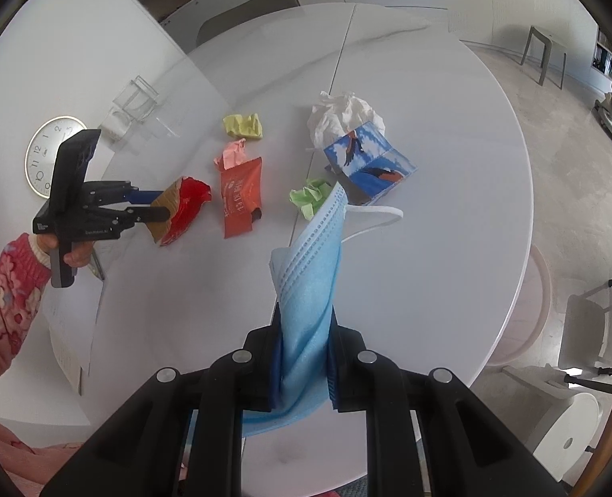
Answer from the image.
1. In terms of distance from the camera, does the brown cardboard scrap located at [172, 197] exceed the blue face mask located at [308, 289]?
Yes.
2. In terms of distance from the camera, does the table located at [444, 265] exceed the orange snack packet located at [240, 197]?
No.
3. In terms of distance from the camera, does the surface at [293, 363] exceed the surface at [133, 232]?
No.
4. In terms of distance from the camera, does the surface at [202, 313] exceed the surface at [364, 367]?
Yes.
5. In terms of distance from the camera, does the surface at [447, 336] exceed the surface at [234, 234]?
No.
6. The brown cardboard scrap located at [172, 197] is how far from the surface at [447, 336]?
About 298 millimetres apart.
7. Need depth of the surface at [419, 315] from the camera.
The surface at [419, 315] sits about 166 millimetres away.
